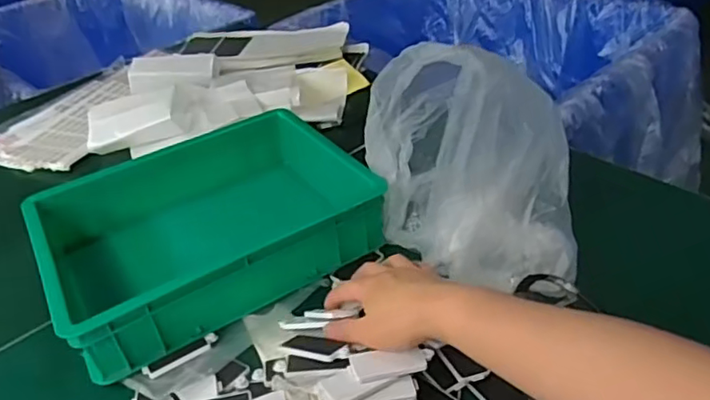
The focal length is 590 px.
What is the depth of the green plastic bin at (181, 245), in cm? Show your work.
Opposite edges: (47, 302), (385, 182)
Real size ≈ 41.4 cm
Size in pixels = sqrt((385 - 47)^2 + (302 - 182)^2) = 359 px
Distance = focal length * real size / size in pixels = 590 * 41.4 / 359 = 68.0 cm
